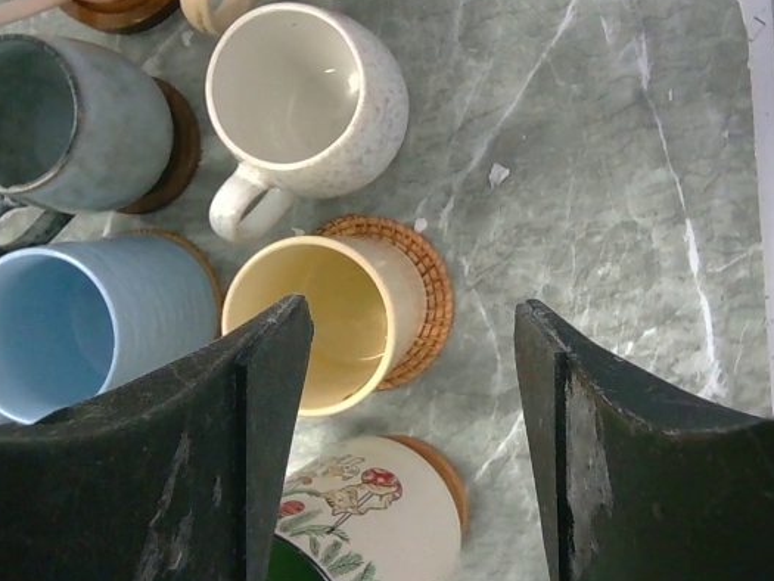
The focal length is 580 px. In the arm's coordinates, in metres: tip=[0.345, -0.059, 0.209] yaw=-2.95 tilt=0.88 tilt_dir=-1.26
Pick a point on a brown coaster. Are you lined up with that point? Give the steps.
Brown coaster: at (415, 245)
Spot straight below the gripper: (479, 263)
Offset right in the image ~ -0.039 m
Offset up in the image ~ 0.011 m
Image right, in the arm's axes = (cos(yaw), sin(yaw)) = (cos(-2.95), sin(-2.95)) = (-0.982, -0.190)
Image up, in the arm's axes = (-sin(yaw), cos(yaw)) = (0.190, -0.982)
Move = offset right * image right + offset up * image up = -0.039 * (-0.982, -0.190) + 0.011 * (0.190, -0.982) = (0.040, -0.003) m
New position = tip + move = (0.345, -0.059) + (0.040, -0.003) = (0.385, -0.062) m
Distance to move = sqrt(0.040**2 + (-0.003)**2) = 0.040 m
Lined up (within 0.02 m)? 0.040 >= 0.02, so no
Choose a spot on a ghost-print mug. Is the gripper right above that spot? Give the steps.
Ghost-print mug: at (307, 90)
Spot straight below the gripper: (479, 263)
Offset right in the image ~ -0.099 m
Offset up in the image ~ 0.102 m
Image right, in the arm's axes = (cos(yaw), sin(yaw)) = (cos(-2.95), sin(-2.95)) = (-0.982, -0.190)
Image up, in the arm's axes = (-sin(yaw), cos(yaw)) = (0.190, -0.982)
Move = offset right * image right + offset up * image up = -0.099 * (-0.982, -0.190) + 0.102 * (0.190, -0.982) = (0.117, -0.081) m
New position = tip + move = (0.345, -0.059) + (0.117, -0.081) = (0.462, -0.140) m
Distance to move = sqrt(0.117**2 + (-0.081)**2) = 0.142 m
Lined up (within 0.02 m)? 0.142 >= 0.02, so no
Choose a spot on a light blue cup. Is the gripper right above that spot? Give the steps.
Light blue cup: at (67, 322)
Spot straight below the gripper: (479, 263)
Offset right in the image ~ -0.257 m
Offset up in the image ~ -0.039 m
Image right, in the arm's axes = (cos(yaw), sin(yaw)) = (cos(-2.95), sin(-2.95)) = (-0.982, -0.190)
Image up, in the arm's axes = (-sin(yaw), cos(yaw)) = (0.190, -0.982)
Move = offset right * image right + offset up * image up = -0.257 * (-0.982, -0.190) + (-0.039) * (0.190, -0.982) = (0.245, 0.087) m
New position = tip + move = (0.345, -0.059) + (0.245, 0.087) = (0.590, 0.028) m
Distance to move = sqrt(0.245**2 + 0.087**2) = 0.260 m
Lined up (within 0.02 m)? 0.260 >= 0.02, so no
